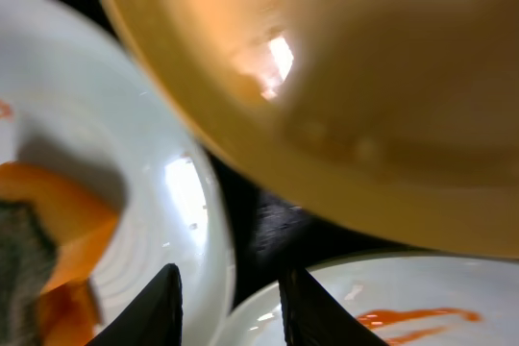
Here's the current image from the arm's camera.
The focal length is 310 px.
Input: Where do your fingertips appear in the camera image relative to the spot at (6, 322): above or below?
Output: The fingertips appear above the spot at (6, 322) in the camera image.
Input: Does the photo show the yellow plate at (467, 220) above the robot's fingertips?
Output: Yes.
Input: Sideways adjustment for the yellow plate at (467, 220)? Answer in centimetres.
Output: That's 7.2 centimetres right.
